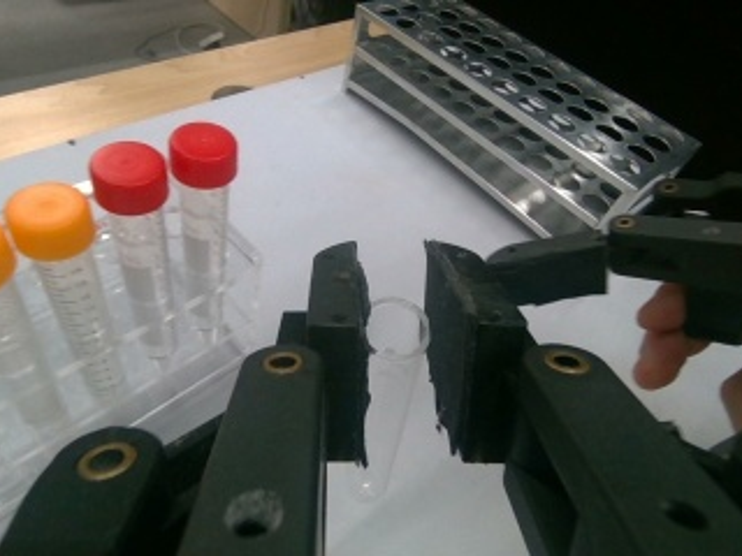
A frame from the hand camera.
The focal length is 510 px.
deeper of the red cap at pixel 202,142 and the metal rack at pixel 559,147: the metal rack
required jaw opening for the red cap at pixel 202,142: 0.019m
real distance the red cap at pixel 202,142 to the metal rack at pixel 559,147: 0.242m
